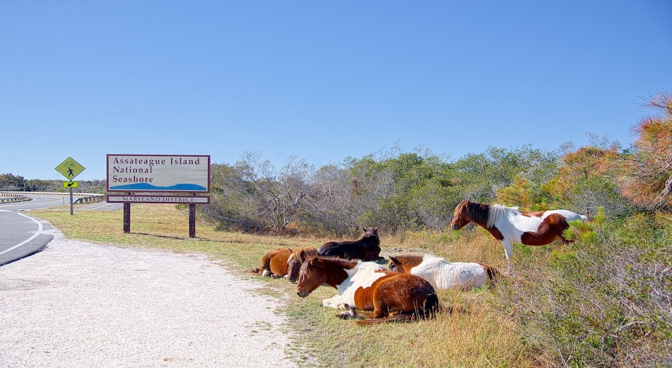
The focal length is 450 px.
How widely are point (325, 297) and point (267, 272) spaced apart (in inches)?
95.7

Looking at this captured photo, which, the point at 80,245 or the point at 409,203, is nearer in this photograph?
the point at 80,245

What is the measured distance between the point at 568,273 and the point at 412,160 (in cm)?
2398

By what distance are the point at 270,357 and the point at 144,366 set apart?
1297 millimetres

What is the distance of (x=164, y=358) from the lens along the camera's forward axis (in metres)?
4.90

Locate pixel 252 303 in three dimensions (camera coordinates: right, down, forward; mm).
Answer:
(-1391, 1993, 7551)

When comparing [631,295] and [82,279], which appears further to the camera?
[82,279]

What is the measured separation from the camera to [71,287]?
329 inches

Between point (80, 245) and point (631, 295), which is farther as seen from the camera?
point (80, 245)

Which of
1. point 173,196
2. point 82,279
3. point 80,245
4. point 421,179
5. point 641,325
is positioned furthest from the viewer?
point 421,179

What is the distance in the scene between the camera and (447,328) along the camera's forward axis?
16.8 ft

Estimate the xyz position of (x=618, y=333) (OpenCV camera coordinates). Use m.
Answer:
(2.17, 1.15, 3.49)

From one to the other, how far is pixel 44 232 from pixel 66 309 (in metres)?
12.3

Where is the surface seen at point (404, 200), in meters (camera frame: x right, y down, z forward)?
(2.94, 0.69, 19.39)

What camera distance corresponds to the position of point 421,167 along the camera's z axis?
2442cm

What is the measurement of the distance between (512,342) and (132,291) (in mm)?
6538

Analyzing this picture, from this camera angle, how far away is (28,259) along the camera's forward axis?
11.2 m

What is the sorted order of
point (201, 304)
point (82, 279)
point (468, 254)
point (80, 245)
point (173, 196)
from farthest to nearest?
point (173, 196) > point (80, 245) > point (468, 254) > point (82, 279) > point (201, 304)

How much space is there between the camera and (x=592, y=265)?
475 cm

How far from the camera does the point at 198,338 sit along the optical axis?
5617 mm

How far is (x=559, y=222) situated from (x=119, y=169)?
16577 millimetres

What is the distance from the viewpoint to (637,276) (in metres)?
3.65

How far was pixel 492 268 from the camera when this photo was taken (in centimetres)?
823
